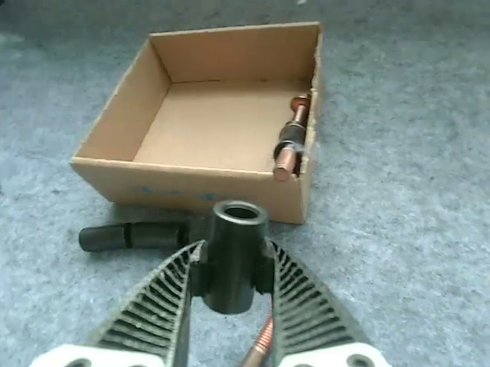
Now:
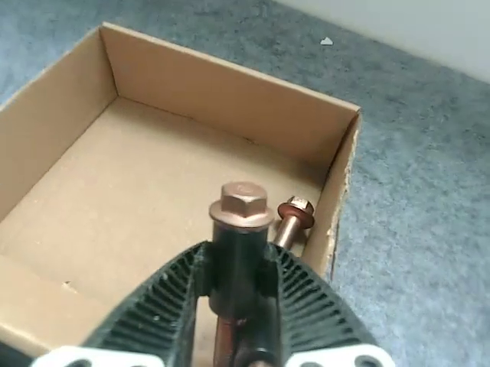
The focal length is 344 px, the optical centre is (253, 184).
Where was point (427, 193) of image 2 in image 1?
[396, 68]
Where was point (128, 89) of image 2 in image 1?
[176, 76]
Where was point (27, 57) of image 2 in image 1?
[108, 85]
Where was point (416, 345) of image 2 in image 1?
[401, 152]
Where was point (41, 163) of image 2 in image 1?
[141, 129]
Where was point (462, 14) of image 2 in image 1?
out of view
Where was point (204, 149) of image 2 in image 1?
[234, 95]
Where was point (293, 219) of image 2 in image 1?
[301, 107]
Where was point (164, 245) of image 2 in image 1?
[225, 151]
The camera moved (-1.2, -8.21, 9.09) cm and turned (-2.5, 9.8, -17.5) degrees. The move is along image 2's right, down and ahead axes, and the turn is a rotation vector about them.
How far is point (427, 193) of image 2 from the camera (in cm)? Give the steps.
Match in image 1: (396, 68)
Lens distortion: small
Without the rotation = (396, 68) rotated by (2.5, -9.8, 17.5) degrees = (362, 97)
Parallax in y = 97 - 193 = -96 px
Pixels from centre = 97 - 184 = -87 px
Depth = (focal length * move down - pixels from centre * move ahead) / parallax = (344 * (-8.21) - (-87) * 9.09) / (-96) = (-2824.24 - (-790.83)) / (-96) = -2033.41 / (-96) = 21.2 cm
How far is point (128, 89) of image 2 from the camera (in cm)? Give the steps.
Match in image 1: (176, 76)
Lens distortion: small
Without the rotation = (176, 76) rotated by (2.5, -9.8, 17.5) degrees = (152, 25)
Parallax in y = 25 - 89 = -64 px
Pixels from centre = 25 - 184 = -159 px
Depth = (focal length * move down - pixels from centre * move ahead) / parallax = (344 * (-8.21) - (-159) * 9.09) / (-64) = (-2824.24 - (-1445.31)) / (-64) = -1378.93 / (-64) = 21.5 cm
